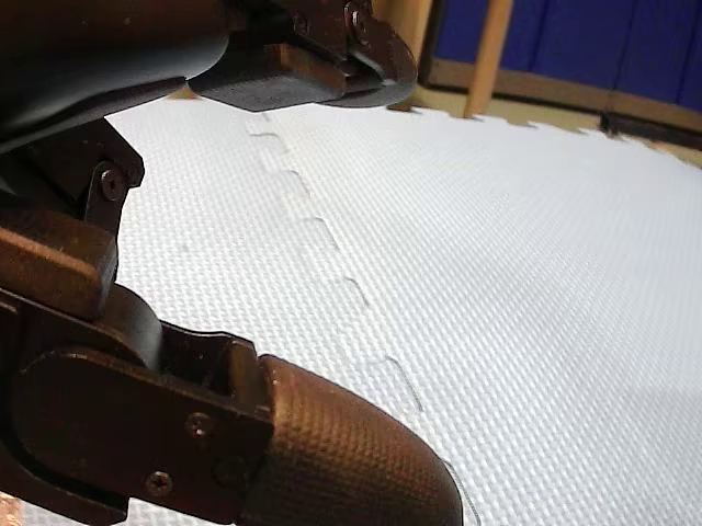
Is the distance from the camera to point [200, 249] greater than the distance to point [496, 21]? Answer yes or no.
Answer: no
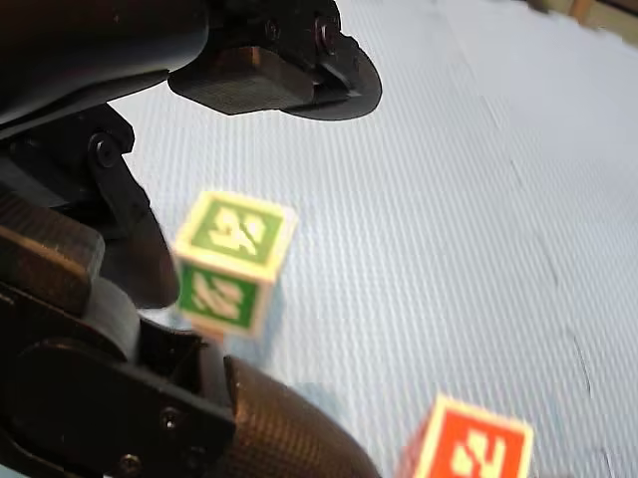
Is the distance from the camera to point [457, 206] greater than the distance to point [182, 270]? Answer yes or no.
Answer: yes
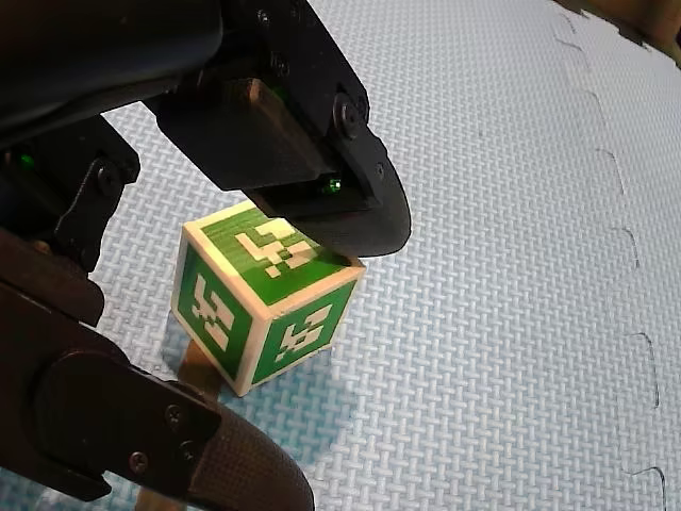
Is the distance from the camera to point [457, 185] greater than the distance to point [288, 312]? Answer yes or no.
Answer: yes
